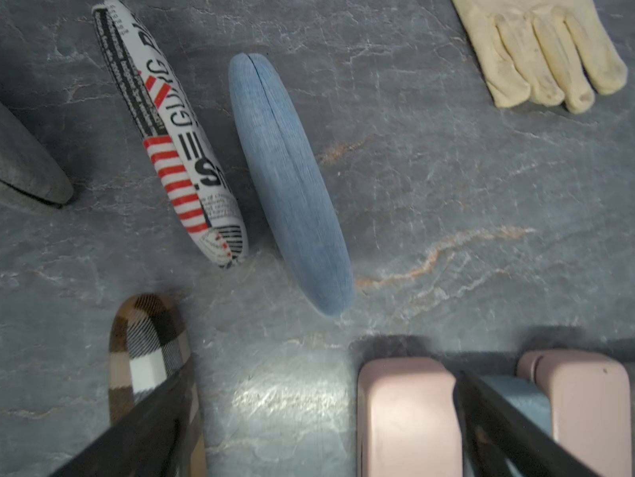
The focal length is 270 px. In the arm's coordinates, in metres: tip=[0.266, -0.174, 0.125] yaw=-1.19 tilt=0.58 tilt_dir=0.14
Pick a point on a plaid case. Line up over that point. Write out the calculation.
Plaid case: pixel (150, 351)
Where the gripper would land: (292, 319)
Gap right in the picture: about -0.077 m
Gap up in the picture: about -0.002 m
Picture right, in the arm's axes = (cos(yaw), sin(yaw)) = (cos(-1.19), sin(-1.19)) = (0.372, -0.928)
Picture up, in the arm's axes = (-sin(yaw), cos(yaw)) = (0.928, 0.372)
Move = gap right * picture right + gap up * picture up = -0.077 * (0.372, -0.928) + (-0.002) * (0.928, 0.372) = (-0.030, 0.071) m
Goal = tip + move = (0.266, -0.174) + (-0.030, 0.071) = (0.236, -0.103) m
Length of the move = sqrt((-0.030)^2 + 0.071^2) = 0.077 m
Already lined up (within 0.02 m)? 0.077 >= 0.02, so no
